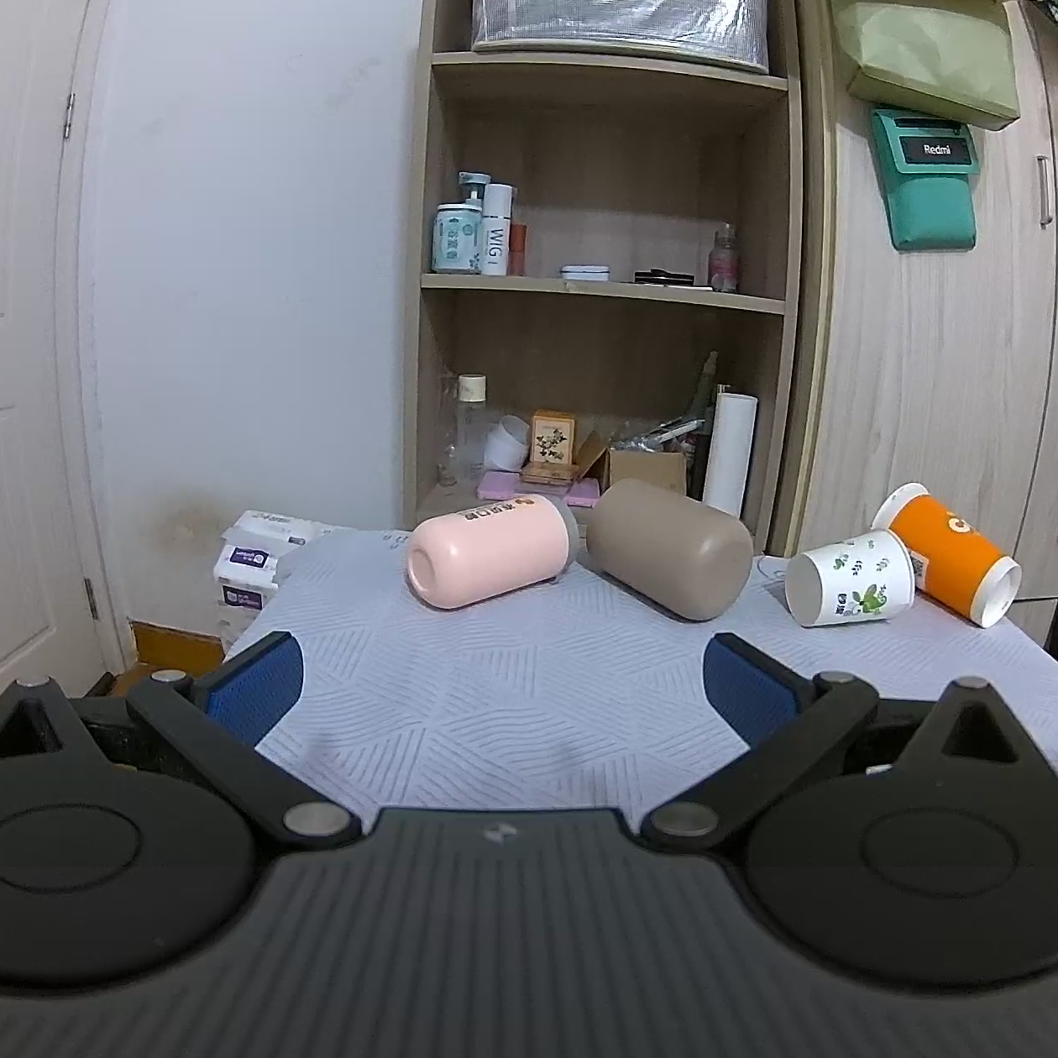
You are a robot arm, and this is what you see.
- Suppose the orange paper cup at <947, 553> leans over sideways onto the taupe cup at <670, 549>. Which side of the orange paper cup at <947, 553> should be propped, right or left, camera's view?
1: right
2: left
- 2
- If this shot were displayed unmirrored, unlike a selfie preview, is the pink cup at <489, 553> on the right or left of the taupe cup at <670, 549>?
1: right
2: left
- 2
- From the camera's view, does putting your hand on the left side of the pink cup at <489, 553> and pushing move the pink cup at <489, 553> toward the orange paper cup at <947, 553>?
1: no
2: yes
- 2
